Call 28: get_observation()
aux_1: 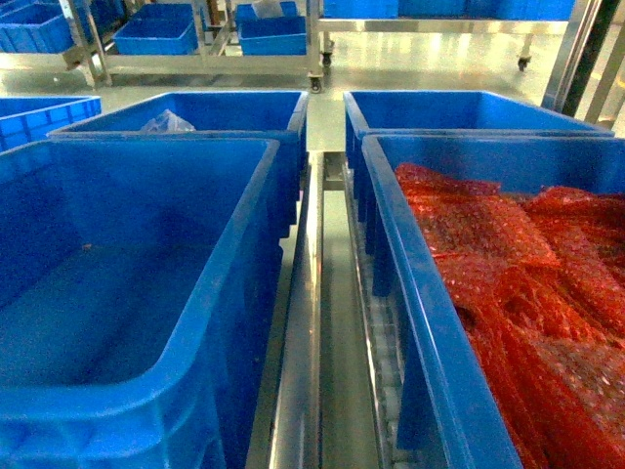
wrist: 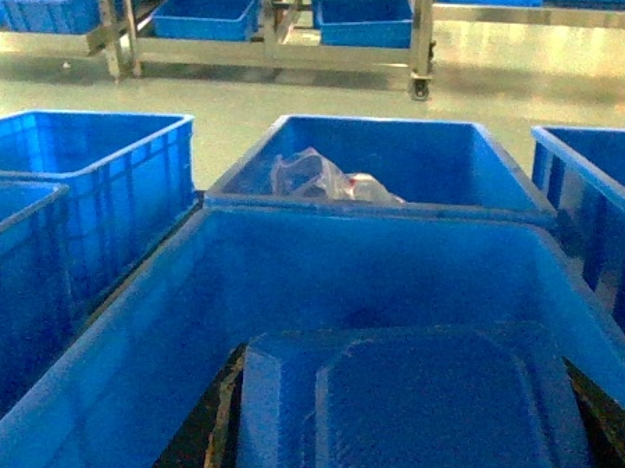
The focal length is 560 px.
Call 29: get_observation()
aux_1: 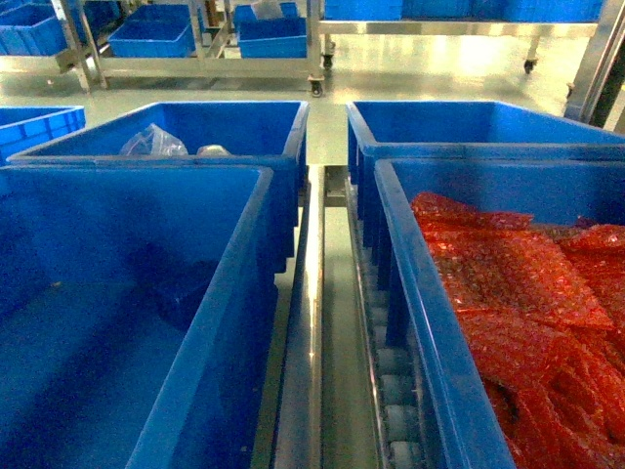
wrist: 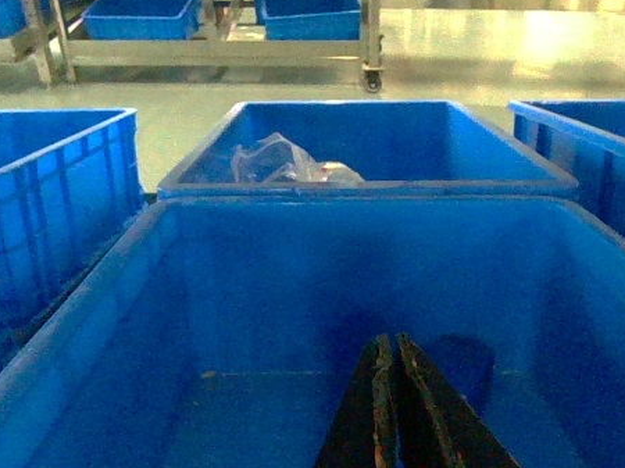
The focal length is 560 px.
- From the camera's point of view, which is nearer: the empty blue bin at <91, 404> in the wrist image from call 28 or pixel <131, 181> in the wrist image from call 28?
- the empty blue bin at <91, 404> in the wrist image from call 28
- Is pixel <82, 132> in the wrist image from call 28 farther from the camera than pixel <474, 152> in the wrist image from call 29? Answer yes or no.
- yes
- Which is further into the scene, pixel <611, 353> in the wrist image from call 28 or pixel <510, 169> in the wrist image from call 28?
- pixel <510, 169> in the wrist image from call 28
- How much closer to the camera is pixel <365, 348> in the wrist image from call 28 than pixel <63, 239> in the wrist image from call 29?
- 580 millimeters
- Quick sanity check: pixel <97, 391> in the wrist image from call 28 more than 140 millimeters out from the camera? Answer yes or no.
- yes
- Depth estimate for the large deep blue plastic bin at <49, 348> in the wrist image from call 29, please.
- approx. 246 millimeters
